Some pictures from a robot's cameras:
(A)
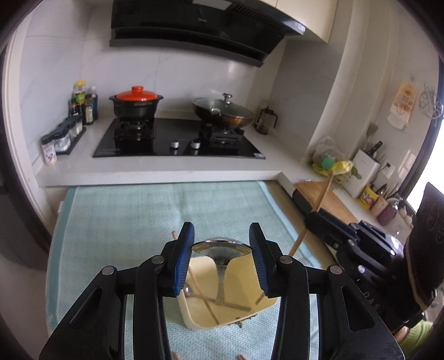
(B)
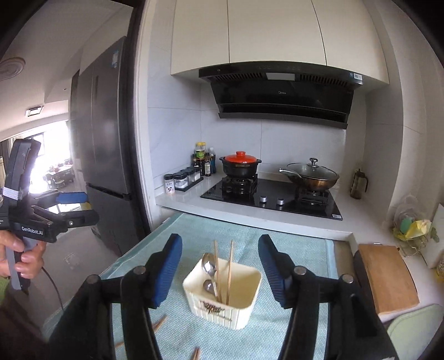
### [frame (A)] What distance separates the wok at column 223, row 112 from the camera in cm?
69.0

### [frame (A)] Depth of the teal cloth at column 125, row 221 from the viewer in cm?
42.7

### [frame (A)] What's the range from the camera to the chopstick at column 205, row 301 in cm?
31.6

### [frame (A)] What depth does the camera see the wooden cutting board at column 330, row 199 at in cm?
63.2

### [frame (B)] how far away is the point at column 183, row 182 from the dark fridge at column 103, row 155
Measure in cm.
64.3

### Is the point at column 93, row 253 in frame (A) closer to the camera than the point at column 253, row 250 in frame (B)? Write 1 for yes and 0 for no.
1

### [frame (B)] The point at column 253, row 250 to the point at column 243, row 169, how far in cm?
48.9

